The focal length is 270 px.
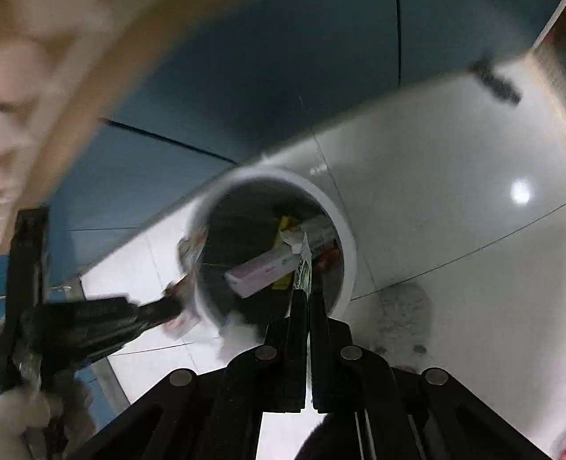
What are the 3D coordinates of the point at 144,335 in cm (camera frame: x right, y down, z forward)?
(-48.2, 35.6, 80.9)

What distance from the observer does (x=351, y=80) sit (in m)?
0.366

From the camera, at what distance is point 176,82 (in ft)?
0.782

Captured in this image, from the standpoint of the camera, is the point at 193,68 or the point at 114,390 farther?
the point at 114,390

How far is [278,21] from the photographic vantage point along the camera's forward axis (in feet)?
0.662

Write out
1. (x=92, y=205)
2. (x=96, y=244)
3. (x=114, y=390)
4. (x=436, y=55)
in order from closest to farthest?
(x=436, y=55), (x=92, y=205), (x=96, y=244), (x=114, y=390)

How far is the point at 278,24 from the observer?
0.677 ft

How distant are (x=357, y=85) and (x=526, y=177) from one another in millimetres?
400

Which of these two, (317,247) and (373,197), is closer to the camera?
(317,247)

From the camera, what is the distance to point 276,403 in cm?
7.0

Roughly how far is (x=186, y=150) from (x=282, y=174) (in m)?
0.189

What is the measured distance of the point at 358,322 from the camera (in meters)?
0.542

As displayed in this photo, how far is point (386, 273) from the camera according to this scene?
518 mm

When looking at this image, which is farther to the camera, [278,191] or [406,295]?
[406,295]

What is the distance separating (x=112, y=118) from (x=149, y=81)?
65mm

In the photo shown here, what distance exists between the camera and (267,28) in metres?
0.208

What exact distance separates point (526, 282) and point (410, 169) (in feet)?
1.172

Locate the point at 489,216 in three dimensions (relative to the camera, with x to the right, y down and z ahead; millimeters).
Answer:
(406, -26, 433)

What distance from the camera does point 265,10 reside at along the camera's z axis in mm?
182

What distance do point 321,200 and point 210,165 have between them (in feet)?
0.972

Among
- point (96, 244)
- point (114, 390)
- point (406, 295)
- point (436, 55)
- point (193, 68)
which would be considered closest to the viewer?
point (193, 68)

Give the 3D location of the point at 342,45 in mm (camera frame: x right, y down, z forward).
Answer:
(66, -219, 269)

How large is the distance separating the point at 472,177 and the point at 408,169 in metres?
0.138
